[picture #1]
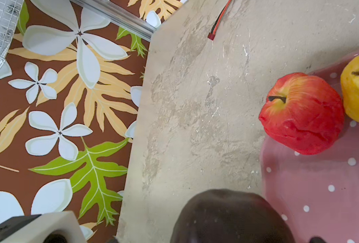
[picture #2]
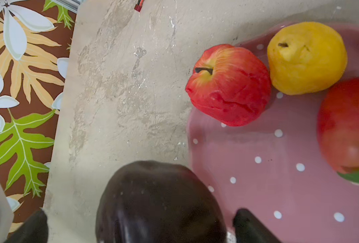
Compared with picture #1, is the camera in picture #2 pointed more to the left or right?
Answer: right
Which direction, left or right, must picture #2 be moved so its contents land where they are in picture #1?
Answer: right
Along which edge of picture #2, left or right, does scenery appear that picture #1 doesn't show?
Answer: right
